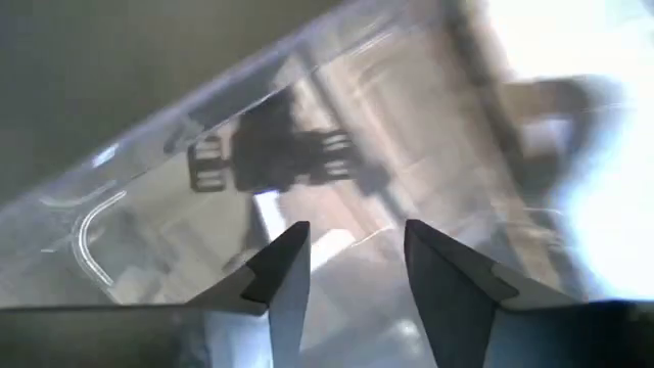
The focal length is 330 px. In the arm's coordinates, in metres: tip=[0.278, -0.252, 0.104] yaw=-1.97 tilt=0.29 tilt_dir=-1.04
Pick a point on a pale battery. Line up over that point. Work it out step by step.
Pale battery: pixel (273, 214)
Going straight down, the gripper lands at: (313, 193)
Offset right in the picture ≈ -0.025 m
Offset up in the picture ≈ -0.012 m
Picture right, in the arm's axes = (cos(yaw), sin(yaw)) = (cos(-1.97), sin(-1.97)) = (-0.389, -0.921)
Picture up, in the arm's axes = (-sin(yaw), cos(yaw)) = (0.921, -0.389)
Move = offset right * picture right + offset up * picture up = -0.025 * (-0.389, -0.921) + (-0.012) * (0.921, -0.389) = (-0.001, 0.028) m
Target = tip + move = (0.278, -0.252) + (-0.001, 0.028) = (0.277, -0.224) m
Distance to move = sqrt((-0.001)^2 + 0.028^2) = 0.028 m
Already lined up (within 0.02 m)? 0.028 >= 0.02, so no
